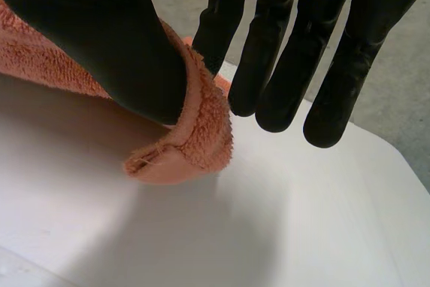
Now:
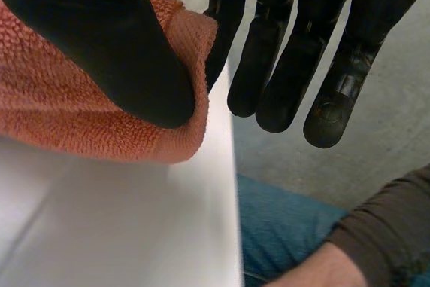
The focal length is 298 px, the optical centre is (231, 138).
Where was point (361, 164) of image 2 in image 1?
out of view
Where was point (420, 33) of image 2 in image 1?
out of view
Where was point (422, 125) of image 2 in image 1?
out of view
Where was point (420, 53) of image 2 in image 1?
out of view
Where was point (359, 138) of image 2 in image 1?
out of view
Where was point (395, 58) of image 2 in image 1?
out of view
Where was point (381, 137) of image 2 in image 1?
out of view
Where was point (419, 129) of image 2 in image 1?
out of view
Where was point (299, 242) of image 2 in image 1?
out of view
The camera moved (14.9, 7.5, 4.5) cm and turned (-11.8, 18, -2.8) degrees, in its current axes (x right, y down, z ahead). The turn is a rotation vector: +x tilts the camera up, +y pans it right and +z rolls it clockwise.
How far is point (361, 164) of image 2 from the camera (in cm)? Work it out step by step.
Same point in image 1: out of view, so can't triangulate
Depth by eye ≈ 85.1 cm
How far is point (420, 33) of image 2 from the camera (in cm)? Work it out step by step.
Same point in image 1: out of view, so can't triangulate
Depth by eye ≈ 62.3 cm
